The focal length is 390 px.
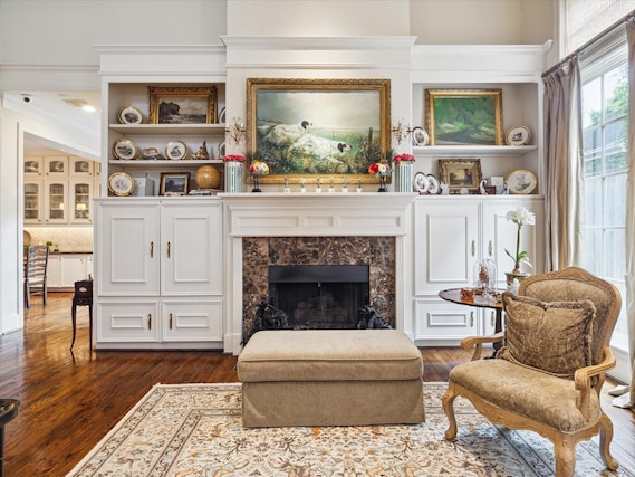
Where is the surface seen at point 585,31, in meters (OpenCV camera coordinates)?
(2.37, -1.83, 3.46)

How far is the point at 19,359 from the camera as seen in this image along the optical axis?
377cm

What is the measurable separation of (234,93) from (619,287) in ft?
12.7

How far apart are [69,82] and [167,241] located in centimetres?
224

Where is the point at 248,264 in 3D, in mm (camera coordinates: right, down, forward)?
(-690, 256, 3939)

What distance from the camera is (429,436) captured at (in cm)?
227

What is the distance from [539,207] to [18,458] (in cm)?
451

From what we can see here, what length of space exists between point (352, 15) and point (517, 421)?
3.85 metres

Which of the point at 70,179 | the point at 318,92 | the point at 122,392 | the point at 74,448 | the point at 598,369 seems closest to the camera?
the point at 598,369

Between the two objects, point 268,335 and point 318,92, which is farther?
point 318,92

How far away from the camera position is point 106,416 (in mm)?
2604

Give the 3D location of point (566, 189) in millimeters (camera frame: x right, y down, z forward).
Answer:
(2234, -441, 3517)

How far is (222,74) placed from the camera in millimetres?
4057

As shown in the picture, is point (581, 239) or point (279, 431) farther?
point (581, 239)

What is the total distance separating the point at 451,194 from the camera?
4.25m

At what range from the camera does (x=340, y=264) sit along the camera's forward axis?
12.9 ft

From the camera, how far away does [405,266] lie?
13.0ft

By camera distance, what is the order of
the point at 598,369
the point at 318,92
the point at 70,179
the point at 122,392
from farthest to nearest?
1. the point at 70,179
2. the point at 318,92
3. the point at 122,392
4. the point at 598,369

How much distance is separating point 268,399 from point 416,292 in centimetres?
216

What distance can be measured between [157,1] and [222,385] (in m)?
4.09

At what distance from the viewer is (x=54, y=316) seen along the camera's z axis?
5.61m

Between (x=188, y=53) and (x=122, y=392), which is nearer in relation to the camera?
(x=122, y=392)

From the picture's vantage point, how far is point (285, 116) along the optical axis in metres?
4.00
